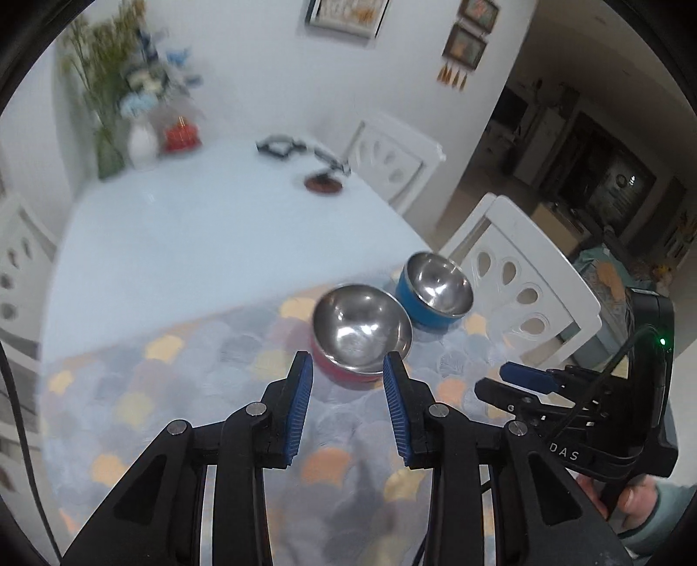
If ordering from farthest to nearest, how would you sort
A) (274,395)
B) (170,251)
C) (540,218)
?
(540,218), (170,251), (274,395)

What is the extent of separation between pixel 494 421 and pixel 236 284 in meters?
0.437

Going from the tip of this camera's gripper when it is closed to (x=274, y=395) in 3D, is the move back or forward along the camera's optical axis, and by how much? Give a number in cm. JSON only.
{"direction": "back", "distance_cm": 3.7}

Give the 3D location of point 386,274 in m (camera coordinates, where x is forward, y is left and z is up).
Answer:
(0.447, -0.069, 0.028)

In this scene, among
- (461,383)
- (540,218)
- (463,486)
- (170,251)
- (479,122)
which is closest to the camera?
(463,486)

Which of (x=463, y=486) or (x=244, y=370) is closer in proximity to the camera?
(x=463, y=486)

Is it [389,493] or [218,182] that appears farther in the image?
[218,182]

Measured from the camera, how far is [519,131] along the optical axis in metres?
3.436

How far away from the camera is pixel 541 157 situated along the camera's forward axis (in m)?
3.742

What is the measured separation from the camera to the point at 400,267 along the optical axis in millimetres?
471

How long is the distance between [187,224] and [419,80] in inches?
41.66

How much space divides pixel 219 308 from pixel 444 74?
127.4cm

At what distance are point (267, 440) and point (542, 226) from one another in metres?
3.454

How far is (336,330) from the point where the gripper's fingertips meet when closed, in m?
0.201

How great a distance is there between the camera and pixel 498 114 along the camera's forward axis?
10.022 ft

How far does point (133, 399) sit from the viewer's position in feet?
0.735

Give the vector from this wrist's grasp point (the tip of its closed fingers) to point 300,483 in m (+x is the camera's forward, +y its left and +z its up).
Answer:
(0.096, 0.047, -0.170)

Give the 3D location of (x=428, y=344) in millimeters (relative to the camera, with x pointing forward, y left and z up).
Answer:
(378, -123, -79)

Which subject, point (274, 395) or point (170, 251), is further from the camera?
point (170, 251)

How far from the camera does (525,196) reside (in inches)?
145.90

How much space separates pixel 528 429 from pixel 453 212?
267.1 cm

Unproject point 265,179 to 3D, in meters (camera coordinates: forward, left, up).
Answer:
(0.582, 0.190, 0.266)

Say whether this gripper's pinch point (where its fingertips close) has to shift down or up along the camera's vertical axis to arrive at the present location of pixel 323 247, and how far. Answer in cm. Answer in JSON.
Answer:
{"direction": "up", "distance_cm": 11.2}

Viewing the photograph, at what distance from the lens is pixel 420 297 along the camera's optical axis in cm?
34.6

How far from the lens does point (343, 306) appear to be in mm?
330

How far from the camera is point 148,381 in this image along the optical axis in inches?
9.64

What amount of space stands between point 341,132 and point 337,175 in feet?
0.991
